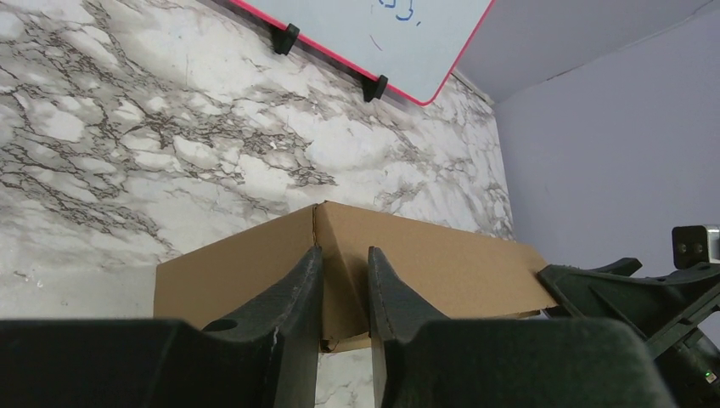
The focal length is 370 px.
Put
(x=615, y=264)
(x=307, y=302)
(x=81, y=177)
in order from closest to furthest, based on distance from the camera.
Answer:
1. (x=307, y=302)
2. (x=81, y=177)
3. (x=615, y=264)

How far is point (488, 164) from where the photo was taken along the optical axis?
31.87 inches

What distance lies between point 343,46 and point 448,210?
31.8cm

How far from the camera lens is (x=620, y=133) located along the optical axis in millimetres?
752

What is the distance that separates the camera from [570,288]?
0.283 meters

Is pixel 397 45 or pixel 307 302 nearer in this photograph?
pixel 307 302

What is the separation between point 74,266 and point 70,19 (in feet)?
0.592

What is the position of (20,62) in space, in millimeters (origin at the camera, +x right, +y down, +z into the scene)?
(-224, -95, 239)

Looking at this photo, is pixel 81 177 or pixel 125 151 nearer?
pixel 81 177

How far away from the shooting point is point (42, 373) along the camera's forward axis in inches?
1.23

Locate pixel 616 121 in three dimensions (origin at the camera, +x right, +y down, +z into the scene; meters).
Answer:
(0.529, -0.182, 0.760)

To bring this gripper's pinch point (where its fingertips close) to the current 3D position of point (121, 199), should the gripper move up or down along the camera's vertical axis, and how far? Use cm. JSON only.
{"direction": "up", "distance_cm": 2.5}

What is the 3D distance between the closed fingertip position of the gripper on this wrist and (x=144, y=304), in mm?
192

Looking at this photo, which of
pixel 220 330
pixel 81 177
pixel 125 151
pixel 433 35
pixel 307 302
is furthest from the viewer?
pixel 433 35

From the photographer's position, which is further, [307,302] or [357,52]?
[357,52]

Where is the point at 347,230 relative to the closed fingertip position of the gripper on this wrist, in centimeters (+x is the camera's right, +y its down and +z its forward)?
(0.0, -0.9, 0.9)

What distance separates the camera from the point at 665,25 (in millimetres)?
719

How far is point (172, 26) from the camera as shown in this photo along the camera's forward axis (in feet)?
1.063

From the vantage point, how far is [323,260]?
149 mm

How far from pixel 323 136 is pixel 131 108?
20.3 cm

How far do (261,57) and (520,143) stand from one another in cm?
70.4

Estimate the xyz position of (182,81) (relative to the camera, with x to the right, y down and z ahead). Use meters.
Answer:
(-0.158, -0.111, 0.320)

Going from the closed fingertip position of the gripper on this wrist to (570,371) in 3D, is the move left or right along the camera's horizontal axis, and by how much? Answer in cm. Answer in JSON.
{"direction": "right", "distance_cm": 2.5}

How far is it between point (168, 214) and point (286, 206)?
0.115 m

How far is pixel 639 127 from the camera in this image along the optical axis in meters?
0.731

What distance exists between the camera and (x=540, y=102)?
2.877 feet

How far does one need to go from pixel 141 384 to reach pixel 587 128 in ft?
3.071
